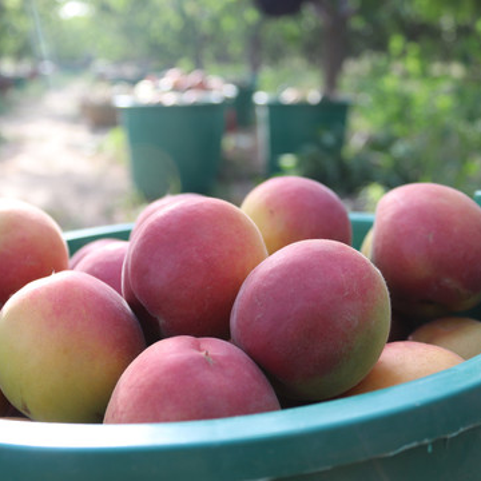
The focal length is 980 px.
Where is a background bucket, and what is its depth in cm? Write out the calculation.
Pixel: (174, 146)
Endpoints: (128, 147), (221, 146)
Span in the image = √((221 − 128)² + (147 − 146)²) = 93 px
Physical span ≈ 27.0 cm
Depth = focal length × physical span ÷ span in the image = 980 × 27.0 ÷ 93 = 284.5 cm
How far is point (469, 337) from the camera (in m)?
1.392
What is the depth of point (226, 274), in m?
1.352
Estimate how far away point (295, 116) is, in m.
2.966
